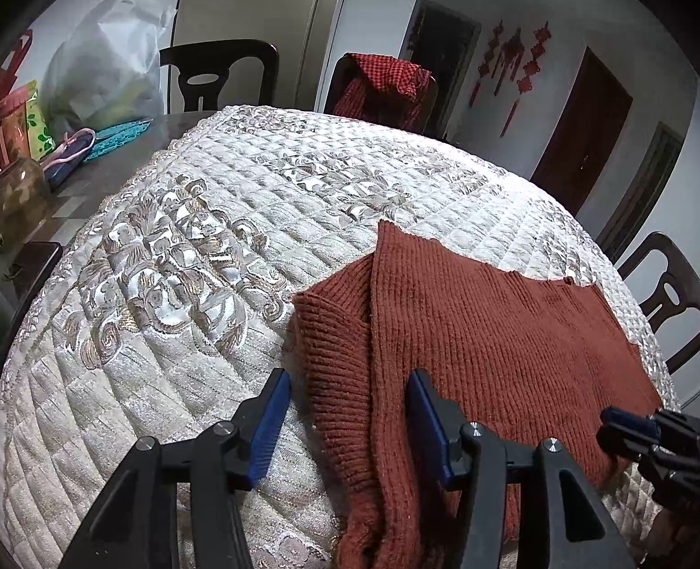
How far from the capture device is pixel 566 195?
7.000 feet

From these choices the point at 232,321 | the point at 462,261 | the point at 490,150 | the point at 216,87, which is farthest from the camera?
the point at 490,150

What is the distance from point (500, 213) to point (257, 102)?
0.64 m

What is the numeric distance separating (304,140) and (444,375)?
0.36 meters

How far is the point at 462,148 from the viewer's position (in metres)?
2.82

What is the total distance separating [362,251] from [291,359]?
103mm

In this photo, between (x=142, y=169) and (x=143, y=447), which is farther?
(x=142, y=169)

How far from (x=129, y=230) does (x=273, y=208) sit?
12.3 centimetres

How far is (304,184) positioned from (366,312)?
0.17m

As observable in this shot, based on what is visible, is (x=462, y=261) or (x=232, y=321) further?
(x=462, y=261)

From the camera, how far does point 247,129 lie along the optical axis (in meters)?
0.36

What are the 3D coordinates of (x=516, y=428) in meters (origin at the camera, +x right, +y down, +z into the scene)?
(0.081, 0.068, 0.104)

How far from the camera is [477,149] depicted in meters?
2.54

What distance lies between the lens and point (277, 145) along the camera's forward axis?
13.01 inches

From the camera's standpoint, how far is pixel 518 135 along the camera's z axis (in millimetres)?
1950

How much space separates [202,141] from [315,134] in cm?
17.2

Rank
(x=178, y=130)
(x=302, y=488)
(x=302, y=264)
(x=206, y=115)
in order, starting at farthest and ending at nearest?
(x=206, y=115) > (x=178, y=130) > (x=302, y=264) > (x=302, y=488)

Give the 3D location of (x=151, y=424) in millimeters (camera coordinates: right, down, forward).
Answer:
(-89, 61, 90)

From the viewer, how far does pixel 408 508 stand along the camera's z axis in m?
0.07

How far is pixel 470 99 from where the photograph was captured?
2.58 metres

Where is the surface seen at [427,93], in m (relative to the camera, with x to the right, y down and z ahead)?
(0.283, -0.708, 0.824)

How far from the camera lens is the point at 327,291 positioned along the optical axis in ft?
0.45

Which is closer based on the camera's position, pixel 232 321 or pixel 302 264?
pixel 232 321
